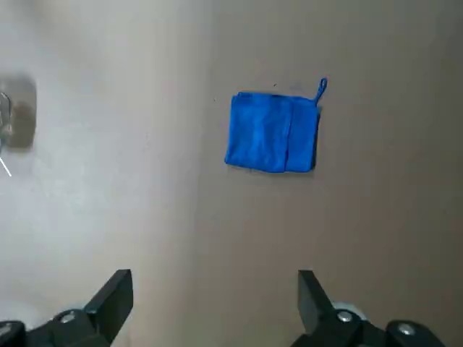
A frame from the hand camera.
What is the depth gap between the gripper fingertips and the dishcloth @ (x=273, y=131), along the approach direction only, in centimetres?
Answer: 41.3 cm
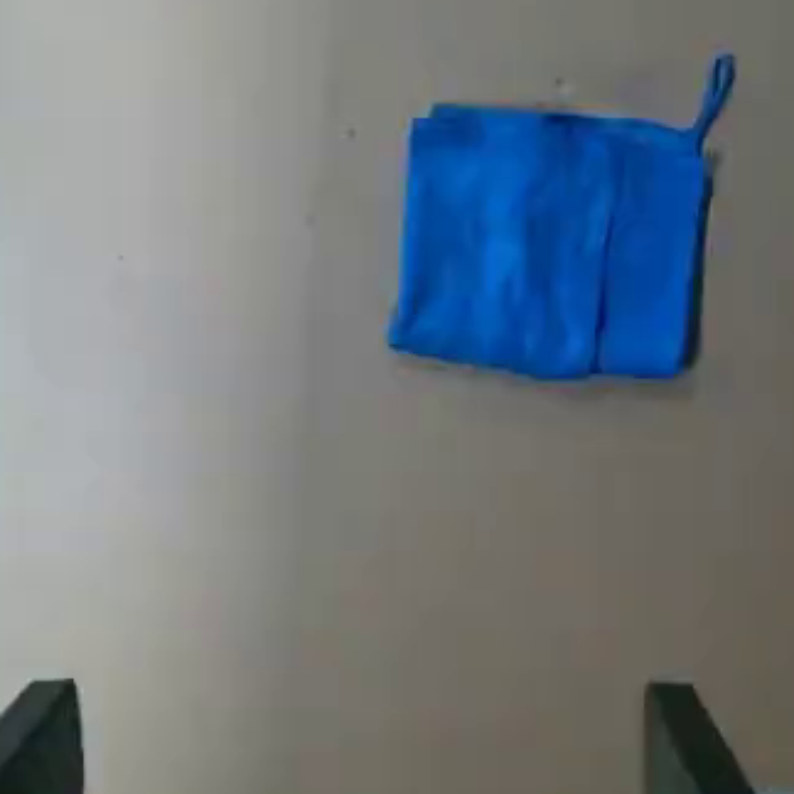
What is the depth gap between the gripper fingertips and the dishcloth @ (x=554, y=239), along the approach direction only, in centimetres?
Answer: 40.9 cm
